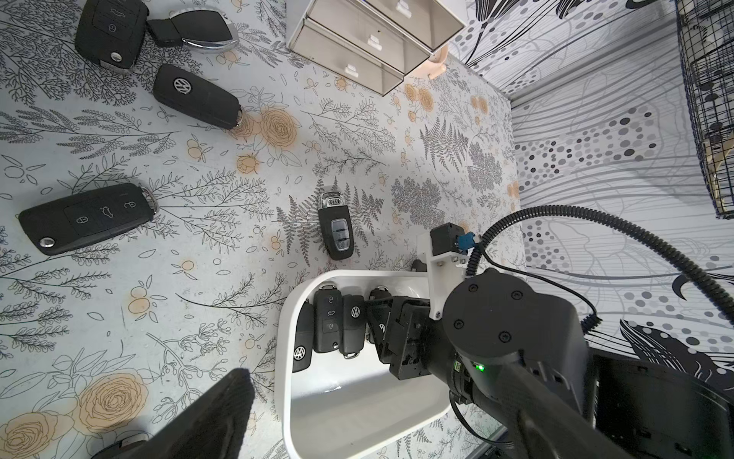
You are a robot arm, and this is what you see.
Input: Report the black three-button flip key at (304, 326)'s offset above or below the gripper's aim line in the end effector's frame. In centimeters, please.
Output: The TCP, moving up or down in the gripper's frame to center on the black three-button flip key at (304, 326), needs to go 11.7cm down.
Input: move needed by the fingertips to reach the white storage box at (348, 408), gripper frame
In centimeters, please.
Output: Should be 2.8cm to the left, 22.5cm down and 12.2cm forward.
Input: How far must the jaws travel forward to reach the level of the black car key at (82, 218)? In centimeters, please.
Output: It's 10.4cm.
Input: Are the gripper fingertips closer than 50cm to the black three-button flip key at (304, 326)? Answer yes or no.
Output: Yes.
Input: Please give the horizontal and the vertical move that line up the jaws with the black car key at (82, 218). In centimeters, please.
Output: Move 20.4cm to the left and 1.3cm up to align with the black car key at (82, 218).
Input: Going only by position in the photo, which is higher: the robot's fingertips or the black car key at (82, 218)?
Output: The black car key at (82, 218) is higher in the photo.
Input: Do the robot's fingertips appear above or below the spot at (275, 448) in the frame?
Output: The robot's fingertips appear above the spot at (275, 448) in the frame.
